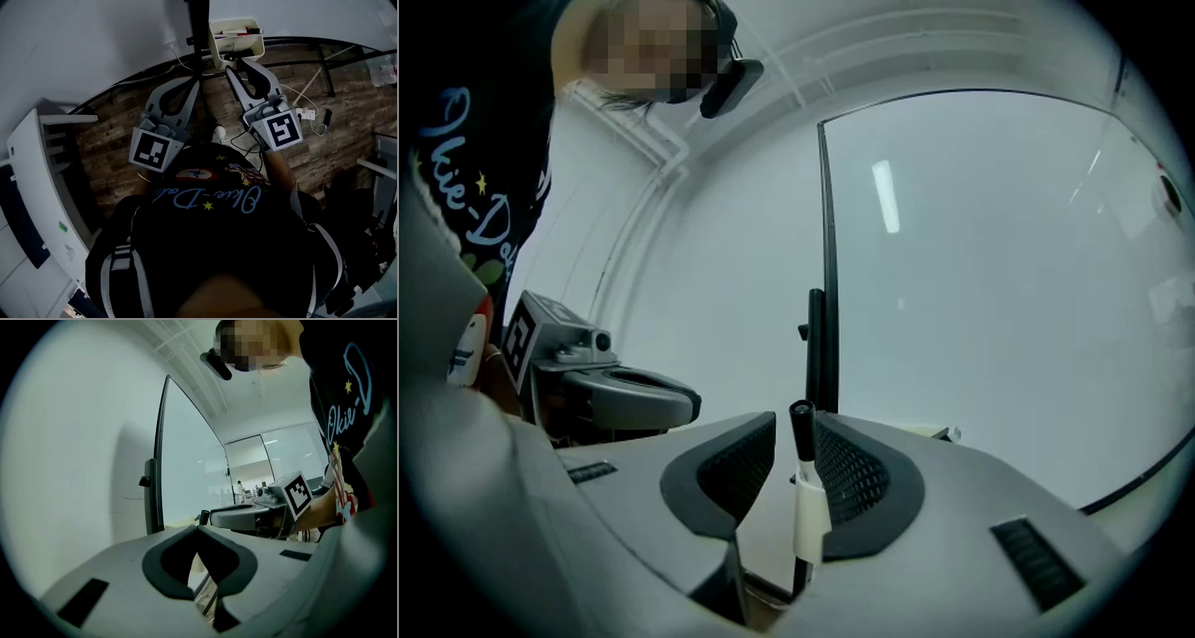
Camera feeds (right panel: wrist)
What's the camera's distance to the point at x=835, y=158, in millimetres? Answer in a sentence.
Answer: Relative to the camera, the point at x=835, y=158 sits at a depth of 313 millimetres.
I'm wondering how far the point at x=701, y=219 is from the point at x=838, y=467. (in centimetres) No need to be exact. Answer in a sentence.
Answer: A string stretched from the point at x=838, y=467 to the point at x=701, y=219 would measure 157 centimetres.
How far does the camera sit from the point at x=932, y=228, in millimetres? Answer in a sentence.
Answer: The camera is separated from the point at x=932, y=228 by 197 millimetres.
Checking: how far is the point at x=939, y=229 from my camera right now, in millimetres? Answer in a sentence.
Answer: The camera sees the point at x=939, y=229 at a depth of 193 millimetres.
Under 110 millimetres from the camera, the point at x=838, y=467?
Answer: yes
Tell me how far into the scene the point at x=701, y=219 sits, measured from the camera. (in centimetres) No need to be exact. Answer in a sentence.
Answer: Relative to the camera, the point at x=701, y=219 sits at a depth of 120 centimetres.
